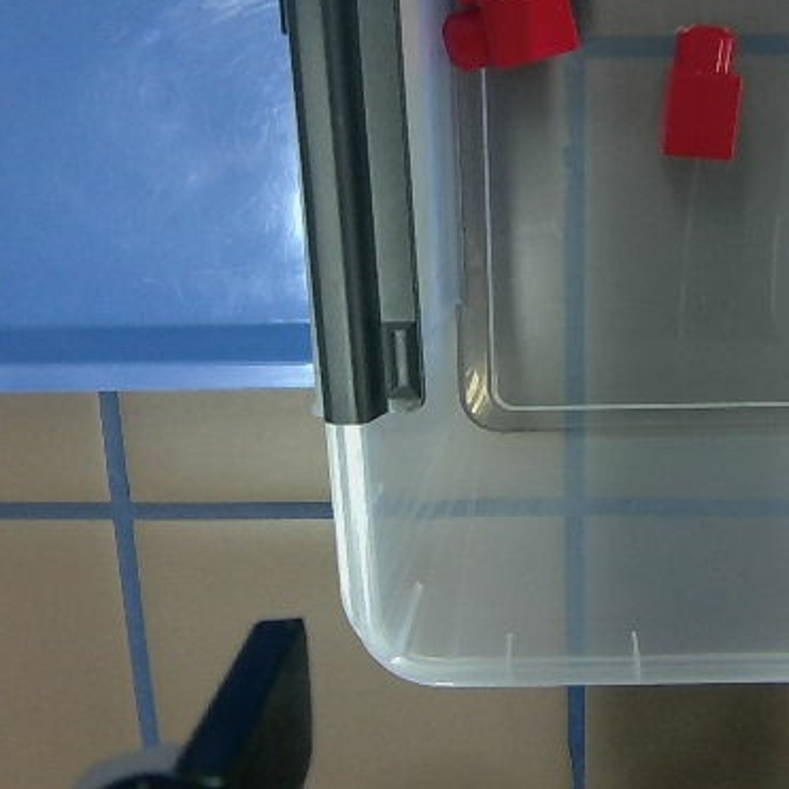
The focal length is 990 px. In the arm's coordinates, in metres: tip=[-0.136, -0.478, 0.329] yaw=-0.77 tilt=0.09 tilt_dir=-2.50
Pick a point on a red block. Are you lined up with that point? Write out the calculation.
Red block: pixel (698, 113)
Spot straight below the gripper: (565, 264)
Error right in the picture ≈ 0.058 m
Error up in the picture ≈ 0.073 m
Picture right, in the arm's axes = (cos(yaw), sin(yaw)) = (cos(-0.77), sin(-0.77)) = (0.718, -0.696)
Picture up, in the arm's axes = (-sin(yaw), cos(yaw)) = (0.696, 0.718)
Move = error right · picture right + error up · picture up = 0.058 · (0.718, -0.696) + 0.073 · (0.696, 0.718) = (0.092, 0.012) m
Goal = tip + move = (-0.136, -0.478) + (0.092, 0.012) = (-0.044, -0.466) m
Length of the move = √(0.092² + 0.012²) = 0.093 m
Lined up (within 0.02 m)? 0.093 ≥ 0.02, so no
